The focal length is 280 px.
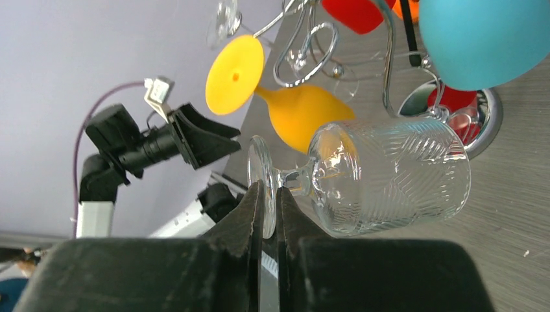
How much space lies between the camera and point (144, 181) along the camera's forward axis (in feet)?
2.789

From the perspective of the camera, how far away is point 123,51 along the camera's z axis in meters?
0.751

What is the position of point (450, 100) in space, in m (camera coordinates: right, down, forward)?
(0.262, -0.085, 0.419)

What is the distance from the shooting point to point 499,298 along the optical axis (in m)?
0.330

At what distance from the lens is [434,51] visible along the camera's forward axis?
24.0 cm

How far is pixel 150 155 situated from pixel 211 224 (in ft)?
0.704

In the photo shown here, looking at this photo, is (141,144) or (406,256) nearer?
(406,256)

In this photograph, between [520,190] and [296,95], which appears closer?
[296,95]

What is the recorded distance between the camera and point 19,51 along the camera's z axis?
2.090ft

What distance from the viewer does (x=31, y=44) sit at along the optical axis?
0.646m

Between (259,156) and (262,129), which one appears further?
(262,129)

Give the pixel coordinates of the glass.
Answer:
(388, 175)

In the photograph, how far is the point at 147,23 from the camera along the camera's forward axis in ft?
2.529

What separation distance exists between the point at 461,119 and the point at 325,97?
232 mm

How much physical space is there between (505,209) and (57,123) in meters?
0.925

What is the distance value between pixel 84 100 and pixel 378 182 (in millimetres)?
818

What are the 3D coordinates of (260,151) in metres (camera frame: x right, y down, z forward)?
(-0.009, -0.003, 0.150)

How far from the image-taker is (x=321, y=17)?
0.764 metres
